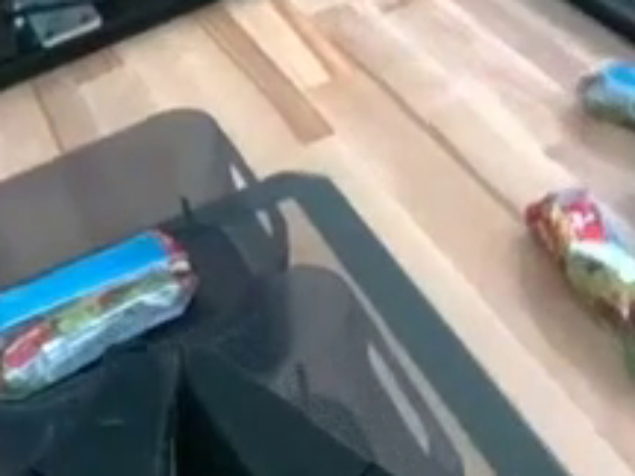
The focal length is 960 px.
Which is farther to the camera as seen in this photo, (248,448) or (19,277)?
(19,277)

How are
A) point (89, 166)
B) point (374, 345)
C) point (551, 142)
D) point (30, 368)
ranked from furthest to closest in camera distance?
point (551, 142)
point (89, 166)
point (30, 368)
point (374, 345)

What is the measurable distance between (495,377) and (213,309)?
14.6cm

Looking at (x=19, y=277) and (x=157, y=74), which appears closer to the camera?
(x=19, y=277)

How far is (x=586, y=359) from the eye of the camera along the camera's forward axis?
0.49 metres

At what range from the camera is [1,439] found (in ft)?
1.41

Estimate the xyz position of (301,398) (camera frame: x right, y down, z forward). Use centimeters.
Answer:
(-1.0, 7.7, 47.5)

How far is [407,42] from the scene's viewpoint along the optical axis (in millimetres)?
687

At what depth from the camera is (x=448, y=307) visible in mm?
516

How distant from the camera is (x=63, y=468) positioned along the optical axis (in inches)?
2.82

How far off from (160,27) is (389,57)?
0.621ft

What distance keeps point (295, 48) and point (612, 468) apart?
37.4 cm

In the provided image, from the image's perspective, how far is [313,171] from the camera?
60.5 cm

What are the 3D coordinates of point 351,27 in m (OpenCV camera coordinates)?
(0.021, -0.151, 0.710)

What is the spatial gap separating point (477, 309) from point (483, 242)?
0.05 metres

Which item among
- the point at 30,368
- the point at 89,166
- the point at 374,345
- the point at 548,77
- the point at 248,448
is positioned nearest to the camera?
the point at 248,448

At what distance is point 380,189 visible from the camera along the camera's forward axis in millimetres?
586

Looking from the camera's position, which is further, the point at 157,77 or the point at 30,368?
the point at 157,77

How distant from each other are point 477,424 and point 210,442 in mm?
394

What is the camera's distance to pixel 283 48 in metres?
0.70

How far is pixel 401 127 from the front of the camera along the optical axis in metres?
0.62

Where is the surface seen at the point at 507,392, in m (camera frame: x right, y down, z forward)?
(0.084, 0.071, 0.477)

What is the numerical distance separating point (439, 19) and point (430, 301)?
0.853 feet
